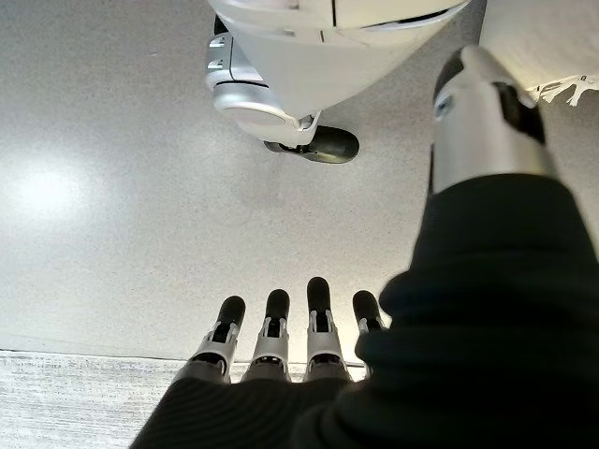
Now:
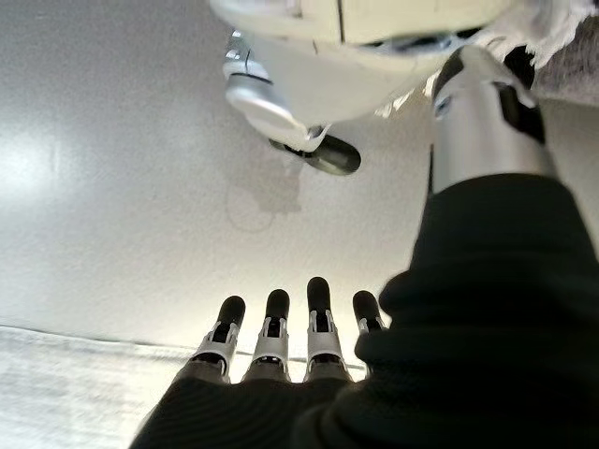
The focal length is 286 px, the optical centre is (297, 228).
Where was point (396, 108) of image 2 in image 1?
hidden
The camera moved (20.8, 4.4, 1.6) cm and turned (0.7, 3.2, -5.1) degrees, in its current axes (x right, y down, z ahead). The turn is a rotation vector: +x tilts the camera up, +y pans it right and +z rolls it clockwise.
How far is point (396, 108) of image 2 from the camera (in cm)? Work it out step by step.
In image 1: hidden, so can't triangulate
Depth: about 54.9 cm
